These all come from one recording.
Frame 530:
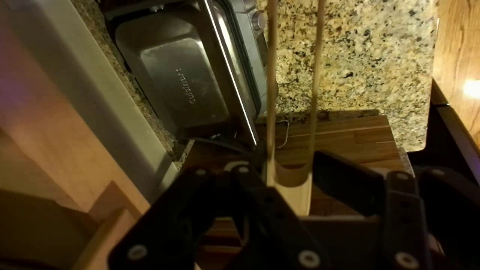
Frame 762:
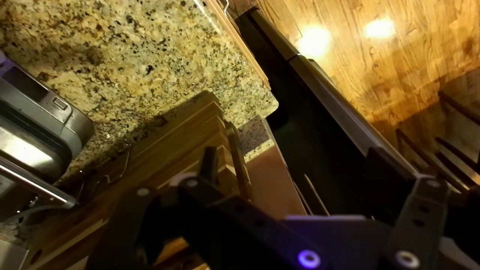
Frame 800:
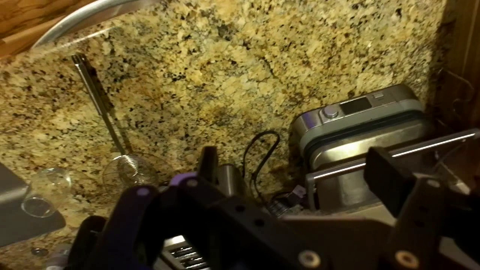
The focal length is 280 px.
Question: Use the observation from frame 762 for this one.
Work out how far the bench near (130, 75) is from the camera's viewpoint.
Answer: The bench near (130, 75) sits about 0.561 m away.

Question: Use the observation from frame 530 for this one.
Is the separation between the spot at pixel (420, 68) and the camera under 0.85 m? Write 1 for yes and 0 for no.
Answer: 1

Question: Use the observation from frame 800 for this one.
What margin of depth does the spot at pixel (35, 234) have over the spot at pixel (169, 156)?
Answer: By about 0.139 m.

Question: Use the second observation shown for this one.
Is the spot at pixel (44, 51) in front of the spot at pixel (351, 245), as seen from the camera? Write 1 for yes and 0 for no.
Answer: 0

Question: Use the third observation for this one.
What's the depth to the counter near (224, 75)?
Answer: 0.612 m from the camera.

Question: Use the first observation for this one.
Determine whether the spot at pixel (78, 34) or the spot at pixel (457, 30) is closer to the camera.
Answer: The spot at pixel (78, 34), by the look of it.

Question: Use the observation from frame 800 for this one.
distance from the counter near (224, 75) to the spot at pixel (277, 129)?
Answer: My estimate is 0.206 m.

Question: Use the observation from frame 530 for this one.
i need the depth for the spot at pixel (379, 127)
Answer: About 0.628 m from the camera.

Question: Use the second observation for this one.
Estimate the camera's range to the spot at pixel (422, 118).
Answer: I'd say 2.226 m.

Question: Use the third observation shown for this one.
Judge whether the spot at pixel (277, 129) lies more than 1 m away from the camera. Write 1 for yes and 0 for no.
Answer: 0

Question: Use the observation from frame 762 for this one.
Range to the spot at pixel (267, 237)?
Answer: Maybe 0.077 m.

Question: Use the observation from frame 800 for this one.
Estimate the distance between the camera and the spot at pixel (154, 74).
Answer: The depth is 0.593 m.

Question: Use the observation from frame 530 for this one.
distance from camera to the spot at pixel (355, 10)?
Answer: Estimated at 0.543 m.

